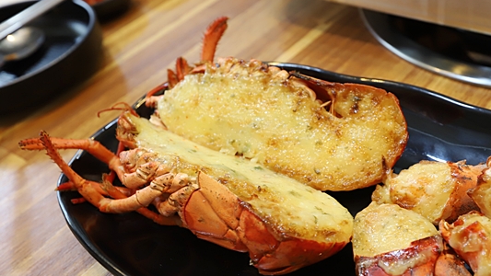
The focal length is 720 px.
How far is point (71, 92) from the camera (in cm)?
66.1
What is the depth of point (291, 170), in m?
0.461
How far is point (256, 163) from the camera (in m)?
0.467
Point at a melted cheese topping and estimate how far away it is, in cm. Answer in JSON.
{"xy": [289, 125], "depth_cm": 47.1}
